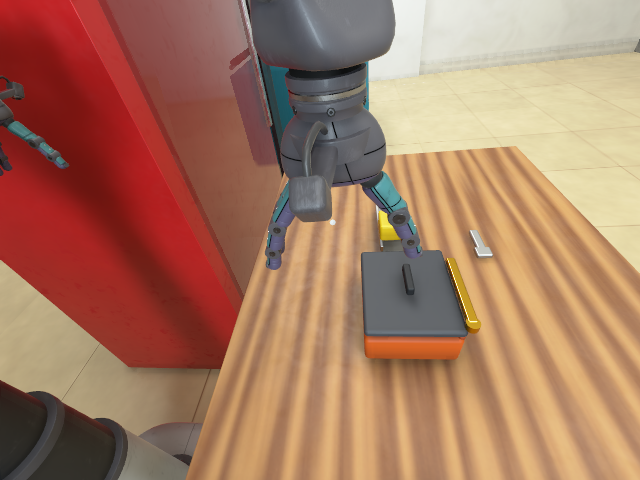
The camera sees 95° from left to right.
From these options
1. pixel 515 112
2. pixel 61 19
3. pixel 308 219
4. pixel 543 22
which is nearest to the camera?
pixel 308 219

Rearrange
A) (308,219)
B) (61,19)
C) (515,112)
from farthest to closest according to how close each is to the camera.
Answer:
1. (515,112)
2. (61,19)
3. (308,219)

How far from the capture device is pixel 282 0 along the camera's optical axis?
0.10m

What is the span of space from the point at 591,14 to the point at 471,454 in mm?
5435

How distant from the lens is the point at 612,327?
39.0 cm

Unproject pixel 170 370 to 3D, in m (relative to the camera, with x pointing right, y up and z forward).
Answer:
(-0.638, -0.557, 1.254)

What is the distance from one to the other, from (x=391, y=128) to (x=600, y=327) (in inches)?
109.22

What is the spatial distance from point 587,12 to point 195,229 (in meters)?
5.32

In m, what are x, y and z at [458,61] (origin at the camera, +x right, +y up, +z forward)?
(1.877, 2.418, 3.984)

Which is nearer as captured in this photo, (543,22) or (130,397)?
(130,397)

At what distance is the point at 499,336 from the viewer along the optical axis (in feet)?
1.31

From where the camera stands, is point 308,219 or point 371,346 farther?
point 371,346

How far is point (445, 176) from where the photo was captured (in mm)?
707

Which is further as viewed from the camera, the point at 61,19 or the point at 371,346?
the point at 61,19

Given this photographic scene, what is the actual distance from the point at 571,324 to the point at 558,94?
3.73 m

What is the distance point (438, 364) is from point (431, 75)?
4.60 metres

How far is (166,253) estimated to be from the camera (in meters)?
0.77

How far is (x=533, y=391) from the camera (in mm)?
345

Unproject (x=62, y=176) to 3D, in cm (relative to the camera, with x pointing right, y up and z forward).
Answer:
(-55.3, 13.6, 63.1)

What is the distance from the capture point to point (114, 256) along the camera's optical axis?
2.610ft

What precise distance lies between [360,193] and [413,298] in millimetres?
367

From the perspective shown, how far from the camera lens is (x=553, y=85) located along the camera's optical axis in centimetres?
322.8

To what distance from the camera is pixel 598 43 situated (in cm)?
377.0
